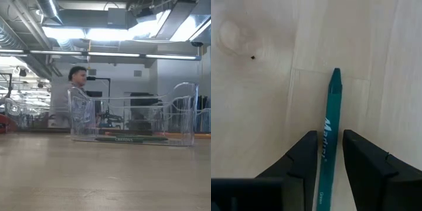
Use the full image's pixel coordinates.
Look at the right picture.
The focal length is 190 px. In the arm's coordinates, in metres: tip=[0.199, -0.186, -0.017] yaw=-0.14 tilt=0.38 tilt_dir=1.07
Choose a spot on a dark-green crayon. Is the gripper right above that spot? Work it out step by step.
Dark-green crayon: at (330, 111)
Going straight down, the gripper lands at: (328, 140)
Error right in the picture ≈ 0.000 m
Error up in the picture ≈ 0.017 m
Picture right, in the arm's axes = (cos(yaw), sin(yaw)) = (cos(-0.14), sin(-0.14)) = (0.990, -0.140)
Picture up, in the arm's axes = (-sin(yaw), cos(yaw)) = (0.140, 0.990)
Move = error right × picture right + error up × picture up = 0.000 × (0.990, -0.140) + 0.017 × (0.140, 0.990) = (0.002, 0.017) m
Target = tip + move = (0.199, -0.186) + (0.002, 0.017) = (0.201, -0.169) m
Length of the move = √(0.002² + 0.017²) = 0.017 m
Lined up (within 0.02 m)? 0.017 < 0.02, so yes
